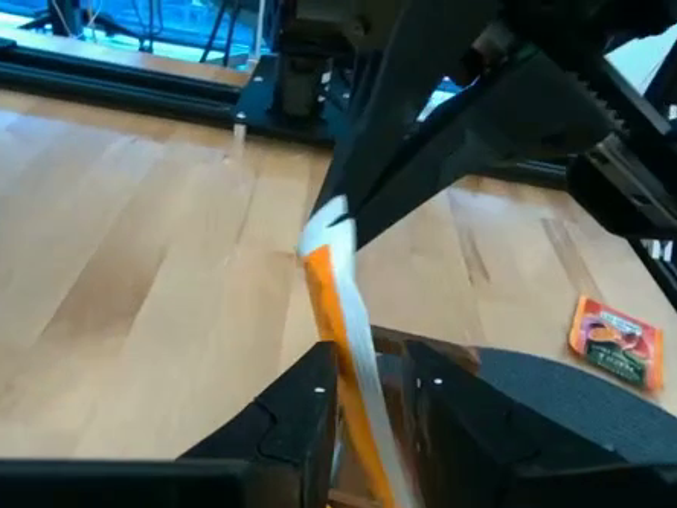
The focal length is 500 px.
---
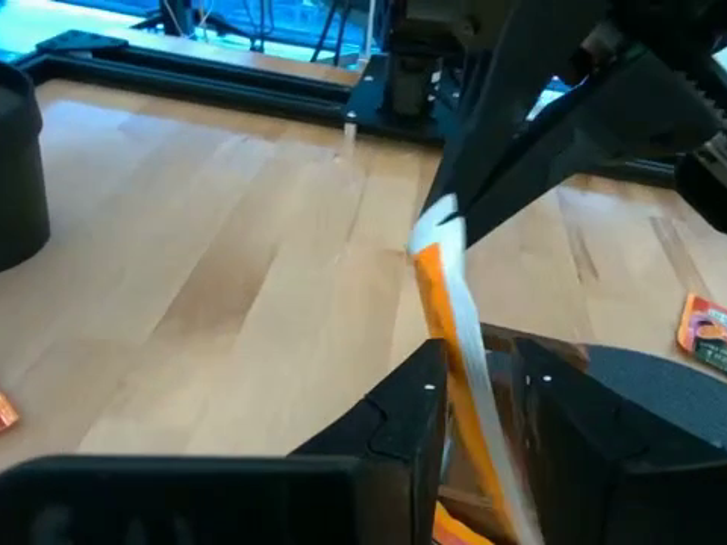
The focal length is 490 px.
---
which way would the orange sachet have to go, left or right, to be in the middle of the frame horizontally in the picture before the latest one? left
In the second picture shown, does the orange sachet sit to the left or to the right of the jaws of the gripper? right
